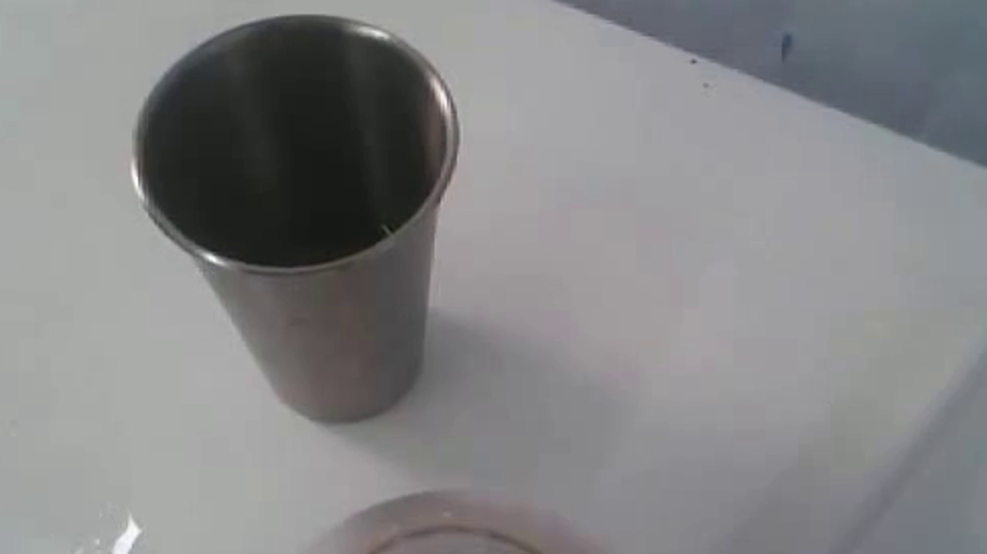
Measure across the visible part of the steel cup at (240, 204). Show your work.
Physical size ≈ 8.2 cm
Endpoints: (135, 186), (433, 238)
Apparent size = √((433 - 135)² + (238 - 186)²) = 303 px
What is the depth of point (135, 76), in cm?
46.3
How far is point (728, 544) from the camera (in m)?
0.35
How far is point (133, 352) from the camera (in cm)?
39.6
